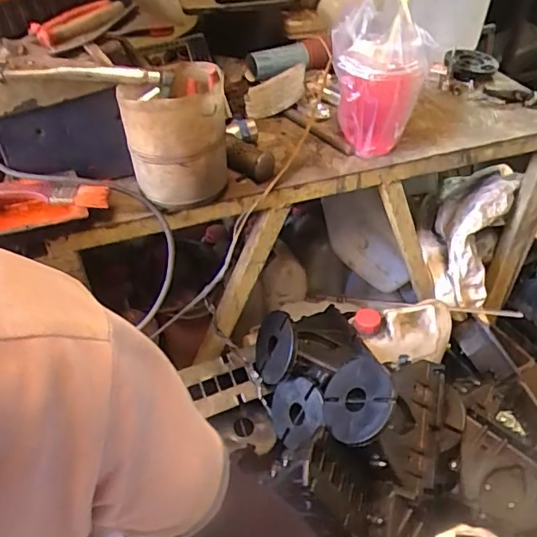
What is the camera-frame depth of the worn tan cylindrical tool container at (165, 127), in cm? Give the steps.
Edge pixels: (175, 64), (175, 210)
Actual size across the line of sight ≈ 19.3 cm
Size in the image = 210 − 64 = 146 px
Focal length ≈ 520 px
Depth = focal length × actual size / size in the image = 520 × 19.3 / 146 = 68.7 cm
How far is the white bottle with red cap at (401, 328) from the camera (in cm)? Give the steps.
Edge pixels: (360, 336), (450, 336)
Actual size across the line of sight ≈ 16.1 cm
Size in the image = 450 − 360 = 90 px
Depth = focal length × actual size / size in the image = 520 × 16.1 / 90 = 93.0 cm
